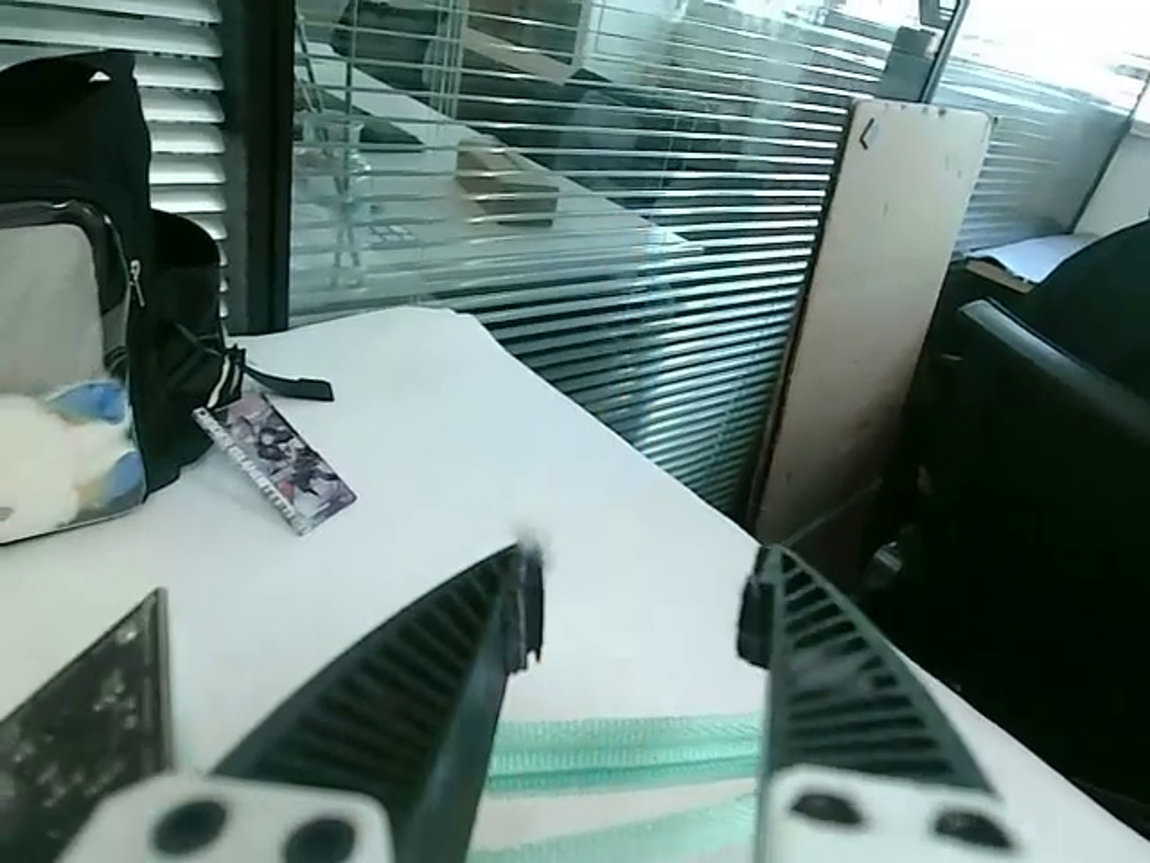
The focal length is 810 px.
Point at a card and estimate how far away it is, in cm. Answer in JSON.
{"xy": [274, 466], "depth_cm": 49.4}
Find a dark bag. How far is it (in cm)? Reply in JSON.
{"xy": [108, 270], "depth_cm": 39.9}
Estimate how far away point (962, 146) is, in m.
1.182
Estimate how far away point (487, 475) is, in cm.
58.0
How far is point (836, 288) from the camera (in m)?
1.127
